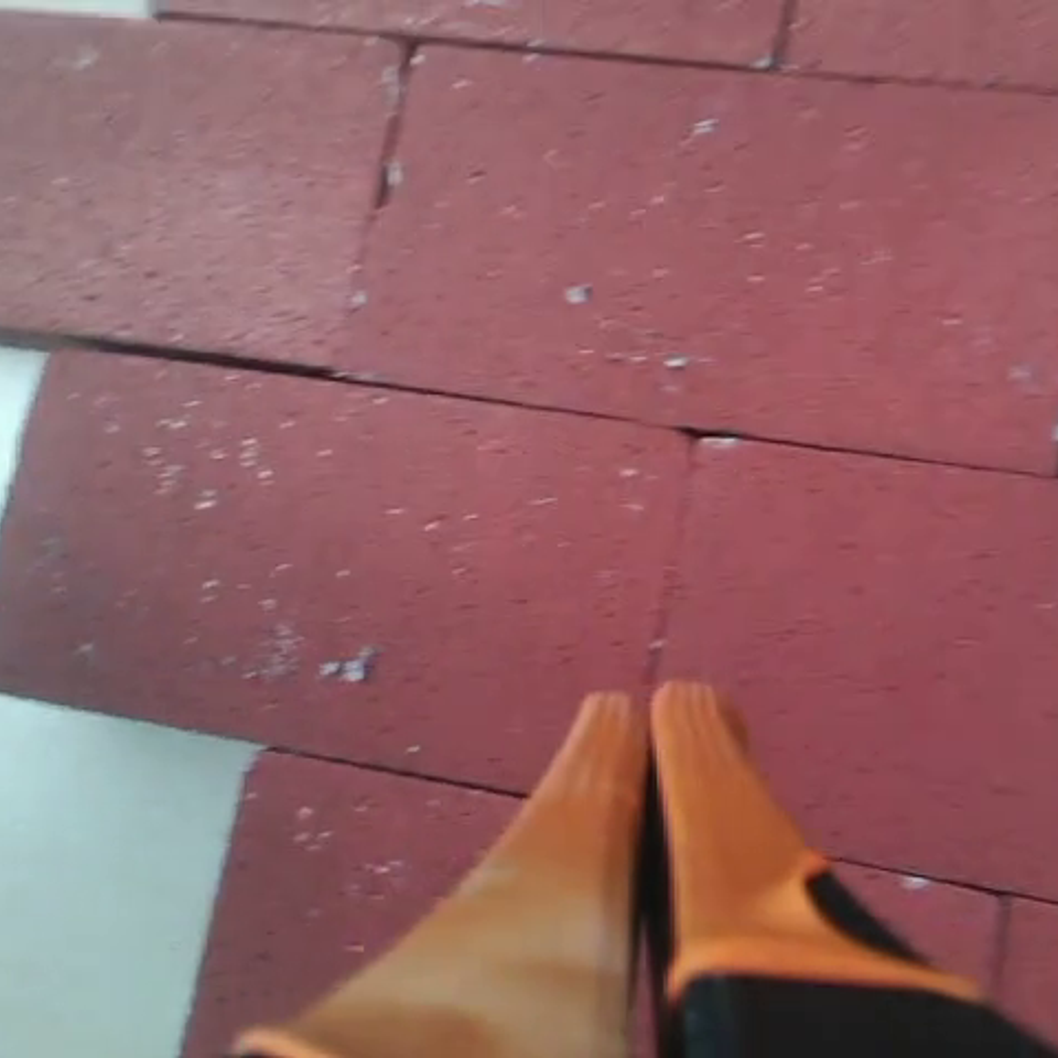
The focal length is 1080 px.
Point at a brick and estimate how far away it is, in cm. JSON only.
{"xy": [847, 265], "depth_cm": 34.7}
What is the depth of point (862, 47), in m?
0.356
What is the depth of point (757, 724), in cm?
33.1
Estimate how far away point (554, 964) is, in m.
0.068
